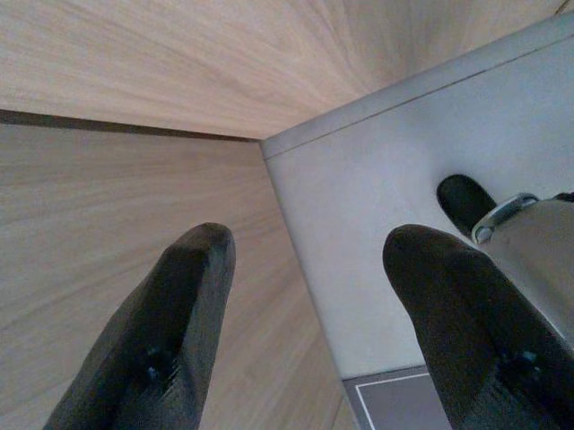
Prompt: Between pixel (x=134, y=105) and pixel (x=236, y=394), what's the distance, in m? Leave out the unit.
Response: 0.340

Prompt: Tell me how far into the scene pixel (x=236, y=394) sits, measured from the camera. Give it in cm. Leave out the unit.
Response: 43.3

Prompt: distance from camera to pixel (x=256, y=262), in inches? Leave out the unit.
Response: 23.1

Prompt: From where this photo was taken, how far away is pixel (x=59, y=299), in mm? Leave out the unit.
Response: 286

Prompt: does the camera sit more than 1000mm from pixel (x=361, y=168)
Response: No

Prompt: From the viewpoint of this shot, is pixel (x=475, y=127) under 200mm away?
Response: No

